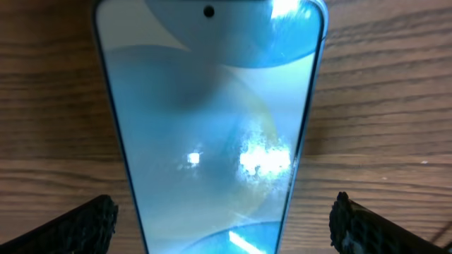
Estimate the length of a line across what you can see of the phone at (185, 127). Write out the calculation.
Physical size ≈ 7.4 cm
Endpoints: (116, 127), (305, 127)
Size in pixels = 305 − 116 = 189 px
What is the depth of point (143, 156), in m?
0.096
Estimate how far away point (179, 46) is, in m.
0.075
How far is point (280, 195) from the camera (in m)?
0.109
